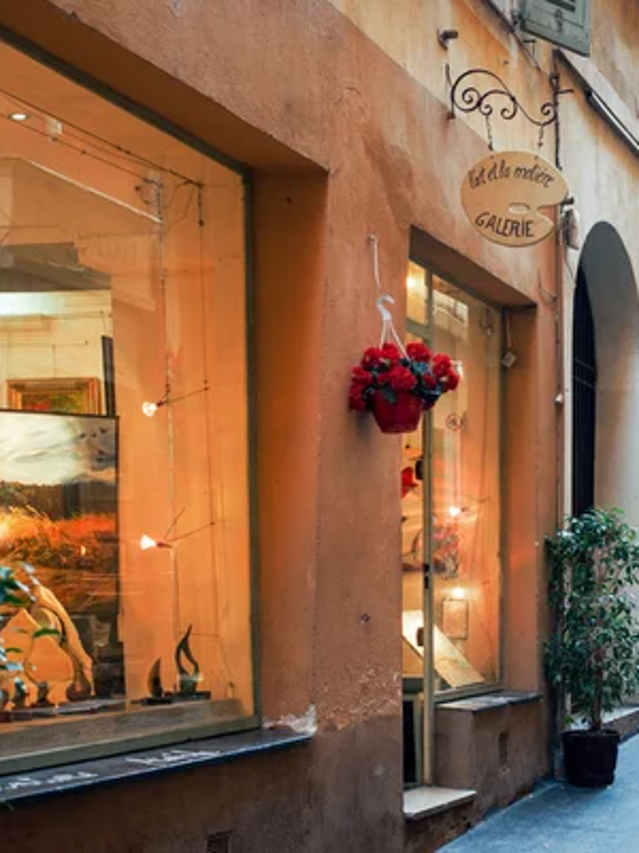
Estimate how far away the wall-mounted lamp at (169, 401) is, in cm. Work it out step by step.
Endpoints: (141, 409), (209, 389)
Physical span ≈ 25.9 cm
Apparent span = √((209 − 141)² + (409 − 389)²) = 71 px
Focal length ≈ 1740 px
Distance from the camera = focal length × physical span ÷ apparent span = 1740 × 25.9 ÷ 71 = 634.7 cm
